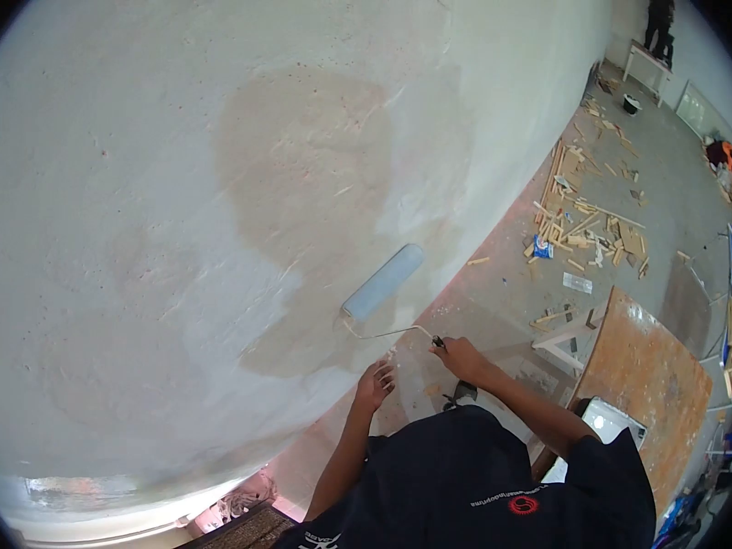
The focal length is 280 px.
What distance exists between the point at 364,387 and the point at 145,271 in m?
0.513

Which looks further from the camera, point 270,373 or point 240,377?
point 270,373

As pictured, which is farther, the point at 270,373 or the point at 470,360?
the point at 270,373

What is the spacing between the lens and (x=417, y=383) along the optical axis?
1.382 m

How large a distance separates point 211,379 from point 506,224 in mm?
1694

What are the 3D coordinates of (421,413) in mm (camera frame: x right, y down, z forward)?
(290, 724, 1313)

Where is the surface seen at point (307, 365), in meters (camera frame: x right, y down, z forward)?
(-0.157, 0.246, 0.719)

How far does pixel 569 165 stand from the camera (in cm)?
163.5

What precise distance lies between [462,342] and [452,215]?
449mm

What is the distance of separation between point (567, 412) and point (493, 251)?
132.6cm

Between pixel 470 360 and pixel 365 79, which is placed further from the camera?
pixel 470 360

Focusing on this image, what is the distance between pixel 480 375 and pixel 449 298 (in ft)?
3.546

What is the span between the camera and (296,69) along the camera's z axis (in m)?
0.215

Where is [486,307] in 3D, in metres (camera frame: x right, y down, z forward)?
(0.673, 0.184, 1.452)

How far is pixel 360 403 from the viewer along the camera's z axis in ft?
1.792

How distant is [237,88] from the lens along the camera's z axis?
19.0 centimetres

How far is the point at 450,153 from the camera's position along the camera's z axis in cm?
55.9

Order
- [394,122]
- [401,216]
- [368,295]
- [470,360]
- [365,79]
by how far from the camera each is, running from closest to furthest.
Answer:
1. [365,79]
2. [394,122]
3. [470,360]
4. [401,216]
5. [368,295]

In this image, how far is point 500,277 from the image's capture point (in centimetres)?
149.3

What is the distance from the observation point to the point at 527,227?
5.058ft

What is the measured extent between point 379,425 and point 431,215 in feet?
3.629

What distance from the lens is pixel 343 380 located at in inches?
43.72

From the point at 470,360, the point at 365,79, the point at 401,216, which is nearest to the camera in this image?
the point at 365,79
